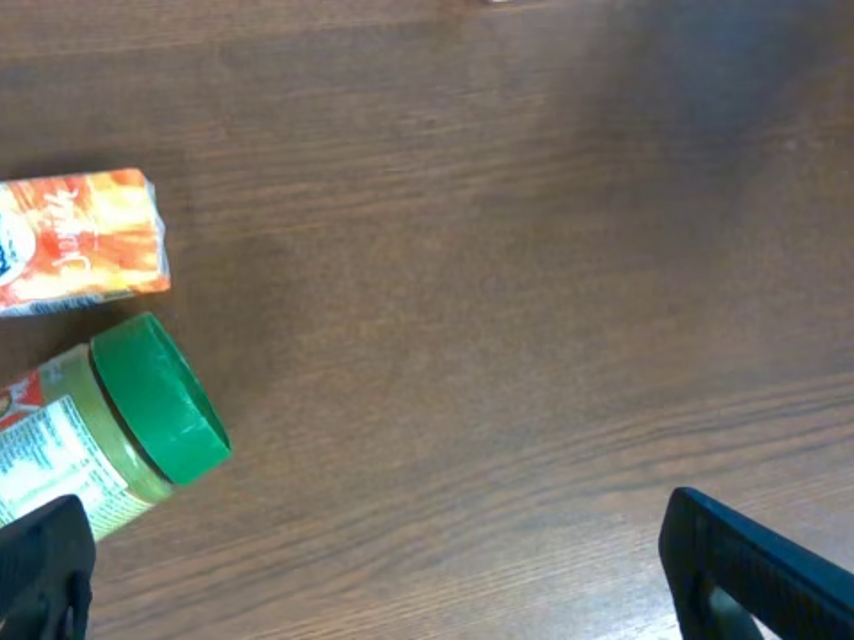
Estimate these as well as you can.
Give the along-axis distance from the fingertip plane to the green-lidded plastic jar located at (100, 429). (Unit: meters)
It's 0.084 meters.
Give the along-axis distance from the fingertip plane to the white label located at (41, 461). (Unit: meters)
It's 0.075 meters.
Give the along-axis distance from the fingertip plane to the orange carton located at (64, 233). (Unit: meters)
It's 0.159 meters.
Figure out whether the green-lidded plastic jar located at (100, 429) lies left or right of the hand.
Left for the green-lidded plastic jar located at (100, 429).
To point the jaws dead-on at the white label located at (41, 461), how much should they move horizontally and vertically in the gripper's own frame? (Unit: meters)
To center the white label located at (41, 461) on the tool axis, the gripper moves 0.108 meters left and 0.050 meters down.
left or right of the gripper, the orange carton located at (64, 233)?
Left, judging by the image.
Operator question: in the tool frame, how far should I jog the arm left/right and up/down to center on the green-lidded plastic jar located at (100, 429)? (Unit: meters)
Aligning the claw with the green-lidded plastic jar located at (100, 429) in the gripper frame takes 0.092 meters left and 0.044 meters down.
